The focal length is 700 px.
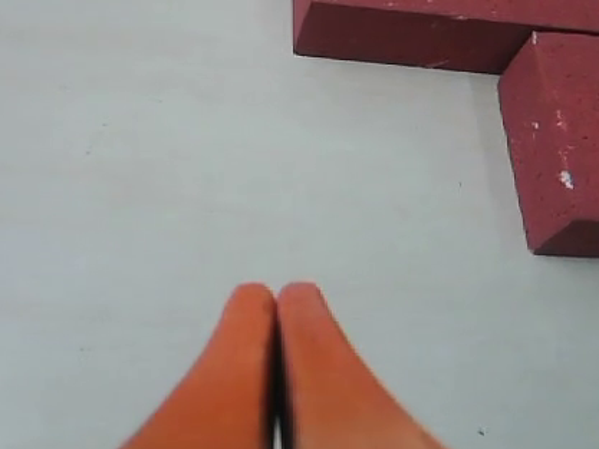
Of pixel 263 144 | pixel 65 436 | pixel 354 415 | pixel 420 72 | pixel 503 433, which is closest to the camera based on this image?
pixel 354 415

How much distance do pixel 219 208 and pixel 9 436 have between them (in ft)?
0.465

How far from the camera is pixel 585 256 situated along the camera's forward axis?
0.401 metres

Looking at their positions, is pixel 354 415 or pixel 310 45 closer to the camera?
pixel 354 415

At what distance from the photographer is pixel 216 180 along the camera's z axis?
378 millimetres

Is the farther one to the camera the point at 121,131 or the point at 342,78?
the point at 342,78

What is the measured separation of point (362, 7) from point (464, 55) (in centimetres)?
7.9

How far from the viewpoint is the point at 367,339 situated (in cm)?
36.0

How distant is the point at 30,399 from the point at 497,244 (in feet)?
0.815

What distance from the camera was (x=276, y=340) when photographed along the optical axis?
0.098m

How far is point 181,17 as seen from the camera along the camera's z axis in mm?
417

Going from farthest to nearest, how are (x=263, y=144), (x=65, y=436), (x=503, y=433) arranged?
(x=263, y=144), (x=503, y=433), (x=65, y=436)

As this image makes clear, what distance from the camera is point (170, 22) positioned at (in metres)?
0.415

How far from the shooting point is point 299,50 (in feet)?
1.377

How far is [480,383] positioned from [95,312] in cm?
19.0

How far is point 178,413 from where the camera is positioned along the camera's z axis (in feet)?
0.263

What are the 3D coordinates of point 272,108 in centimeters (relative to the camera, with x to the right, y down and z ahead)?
(-1.6, -6.7, 40.4)

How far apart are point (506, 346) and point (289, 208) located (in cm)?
13.0

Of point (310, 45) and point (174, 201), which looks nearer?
point (174, 201)

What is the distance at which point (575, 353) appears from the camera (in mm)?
379

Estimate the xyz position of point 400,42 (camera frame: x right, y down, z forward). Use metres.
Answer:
(0.060, -0.108, 0.415)

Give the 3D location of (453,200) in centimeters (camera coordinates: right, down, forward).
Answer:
(8.6, -1.4, 40.3)

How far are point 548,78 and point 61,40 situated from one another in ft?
0.900
